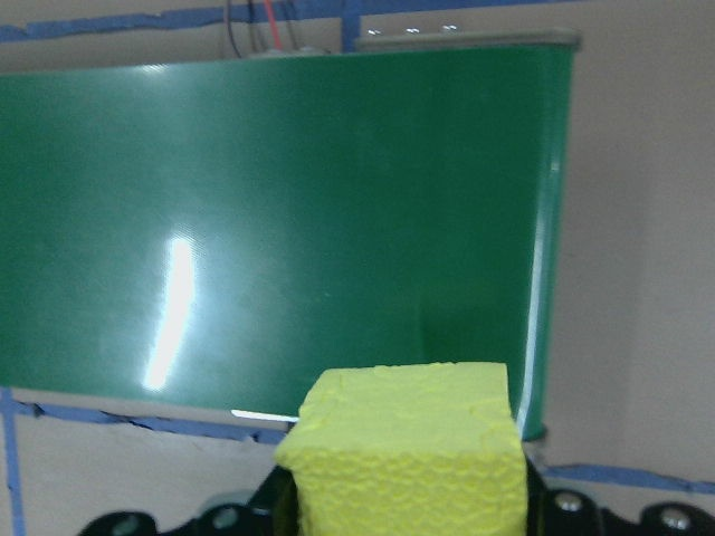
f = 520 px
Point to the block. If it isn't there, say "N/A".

407,447

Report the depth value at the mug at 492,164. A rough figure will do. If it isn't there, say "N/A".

N/A

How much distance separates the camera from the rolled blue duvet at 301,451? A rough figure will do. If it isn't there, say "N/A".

N/A

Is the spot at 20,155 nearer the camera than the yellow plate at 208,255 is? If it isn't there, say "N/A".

N/A

